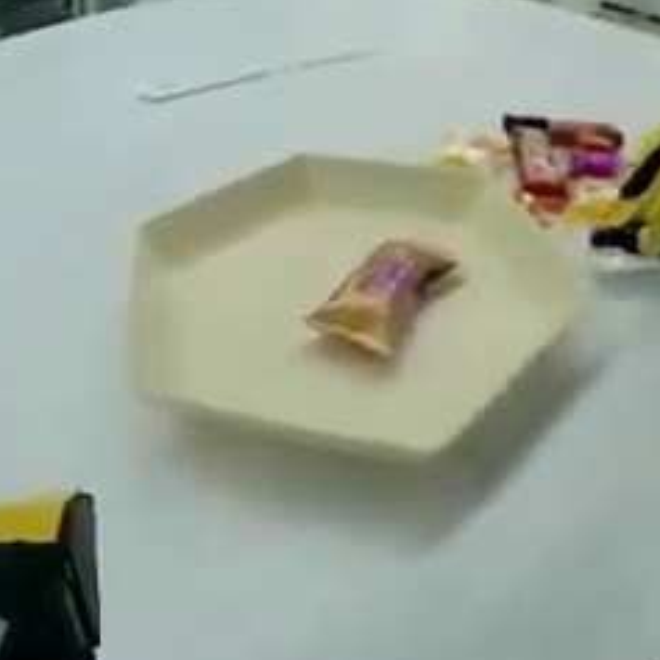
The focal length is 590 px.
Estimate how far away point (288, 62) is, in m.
0.631
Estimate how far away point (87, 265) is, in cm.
30.6
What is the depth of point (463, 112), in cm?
51.5
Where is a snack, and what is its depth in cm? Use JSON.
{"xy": [377, 304], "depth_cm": 25.5}
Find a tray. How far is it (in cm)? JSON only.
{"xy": [235, 268], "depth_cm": 30.1}
